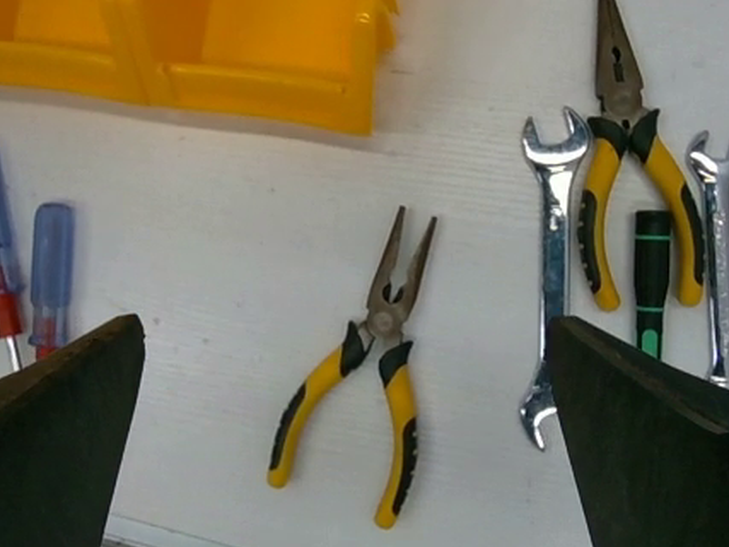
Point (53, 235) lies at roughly 374 mm from the camera.
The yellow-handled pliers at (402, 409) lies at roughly 347 mm from the camera.
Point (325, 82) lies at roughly 315 mm from the camera.
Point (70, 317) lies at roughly 387 mm from the camera.
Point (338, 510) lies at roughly 367 mm from the camera.
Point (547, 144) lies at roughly 342 mm from the camera.
